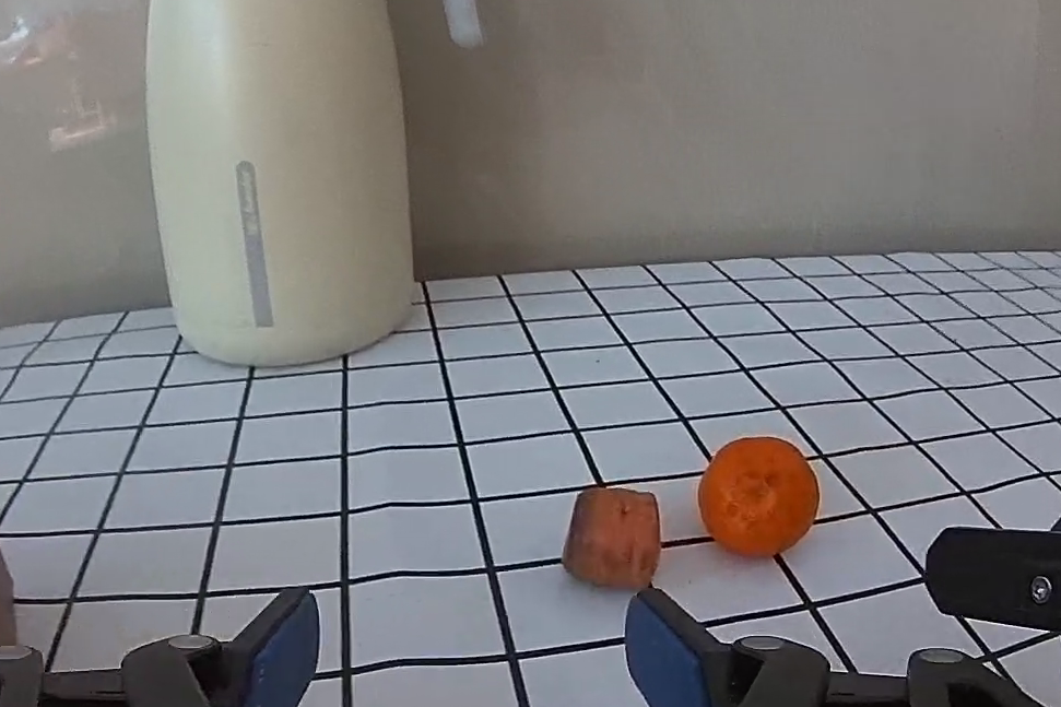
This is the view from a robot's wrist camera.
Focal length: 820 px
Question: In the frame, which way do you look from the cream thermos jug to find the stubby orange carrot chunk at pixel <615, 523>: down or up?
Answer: down

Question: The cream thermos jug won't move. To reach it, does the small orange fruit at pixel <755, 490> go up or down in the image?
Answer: up

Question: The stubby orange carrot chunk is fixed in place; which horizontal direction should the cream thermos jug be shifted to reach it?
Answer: right

